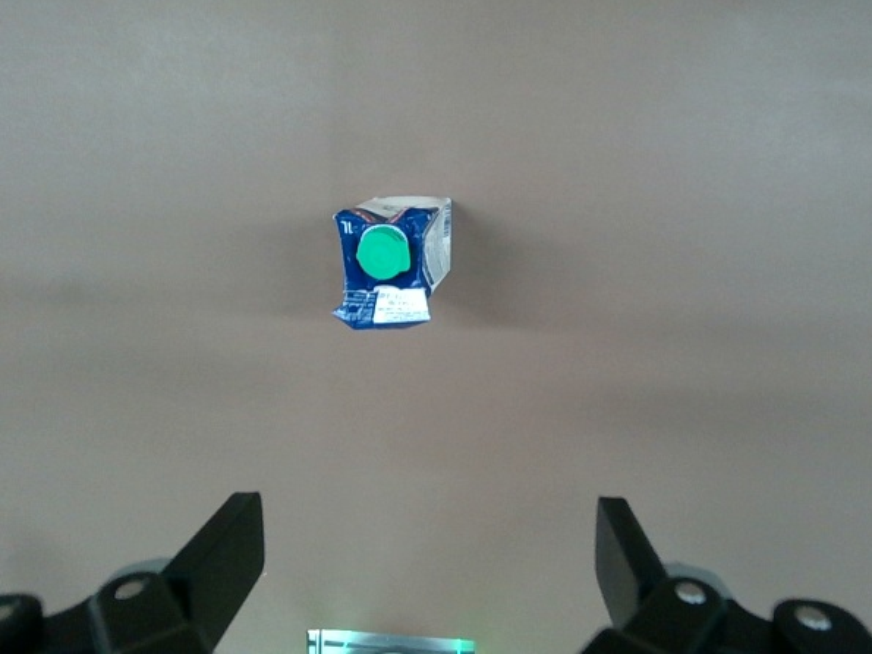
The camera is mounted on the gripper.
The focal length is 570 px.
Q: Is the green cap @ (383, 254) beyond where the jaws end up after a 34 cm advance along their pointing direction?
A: no
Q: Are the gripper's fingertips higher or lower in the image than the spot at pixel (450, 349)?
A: lower
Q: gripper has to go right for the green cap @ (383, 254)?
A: no
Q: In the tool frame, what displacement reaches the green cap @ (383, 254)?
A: 4.2 cm left / 6.8 cm up / 19.6 cm forward
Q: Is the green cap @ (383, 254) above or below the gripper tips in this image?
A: above
